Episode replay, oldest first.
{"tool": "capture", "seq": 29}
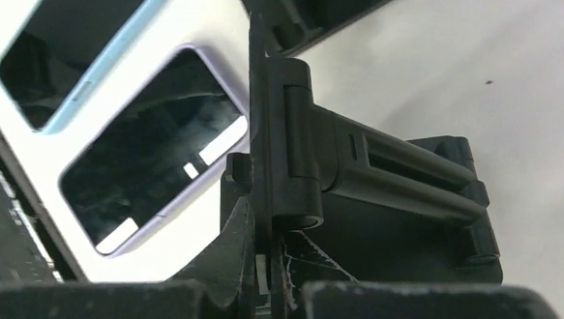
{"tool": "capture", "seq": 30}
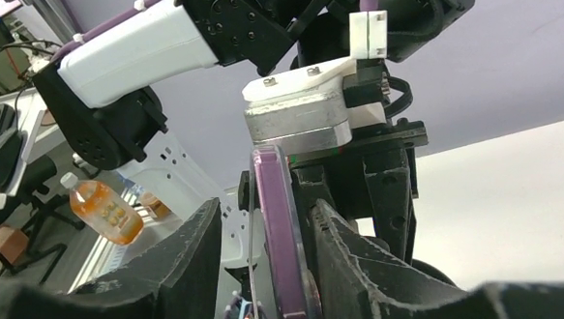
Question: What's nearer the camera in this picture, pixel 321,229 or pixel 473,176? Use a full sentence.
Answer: Checking pixel 321,229 against pixel 473,176, the one with less depth is pixel 321,229.

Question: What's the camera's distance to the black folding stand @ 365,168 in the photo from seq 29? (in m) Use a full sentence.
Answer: The z-distance from the camera to the black folding stand @ 365,168 in the photo from seq 29 is 0.120 meters.

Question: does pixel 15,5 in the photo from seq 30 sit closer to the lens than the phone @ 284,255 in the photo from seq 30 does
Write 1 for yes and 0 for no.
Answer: 0

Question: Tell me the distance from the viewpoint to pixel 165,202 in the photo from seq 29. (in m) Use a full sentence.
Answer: Pixel 165,202 in the photo from seq 29 is at a depth of 0.266 meters.

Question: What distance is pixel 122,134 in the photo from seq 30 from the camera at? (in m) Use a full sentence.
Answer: Pixel 122,134 in the photo from seq 30 has a depth from the camera of 0.427 meters.

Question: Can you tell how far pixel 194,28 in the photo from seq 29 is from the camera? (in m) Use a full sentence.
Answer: Pixel 194,28 in the photo from seq 29 is at a depth of 0.264 meters.

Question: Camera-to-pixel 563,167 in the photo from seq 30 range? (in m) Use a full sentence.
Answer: In camera coordinates, pixel 563,167 in the photo from seq 30 has a depth of 0.609 meters.

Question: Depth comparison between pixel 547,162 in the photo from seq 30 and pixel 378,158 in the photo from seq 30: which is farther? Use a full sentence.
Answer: Between pixel 378,158 in the photo from seq 30 and pixel 547,162 in the photo from seq 30, the one that lies farther from the camera is pixel 547,162 in the photo from seq 30.

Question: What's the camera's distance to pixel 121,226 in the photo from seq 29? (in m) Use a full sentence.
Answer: Pixel 121,226 in the photo from seq 29 is at a depth of 0.278 meters.

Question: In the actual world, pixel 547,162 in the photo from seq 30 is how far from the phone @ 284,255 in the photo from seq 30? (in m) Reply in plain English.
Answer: Straight-line distance, pixel 547,162 in the photo from seq 30 to the phone @ 284,255 in the photo from seq 30: 0.638 meters.

